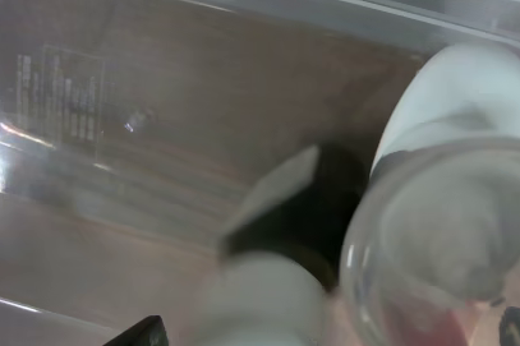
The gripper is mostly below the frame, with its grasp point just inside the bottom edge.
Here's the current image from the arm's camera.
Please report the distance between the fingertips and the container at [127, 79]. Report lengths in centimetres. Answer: ~15.5 centimetres
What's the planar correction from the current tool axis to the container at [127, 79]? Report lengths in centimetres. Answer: left 8.9 centimetres / up 3.7 centimetres
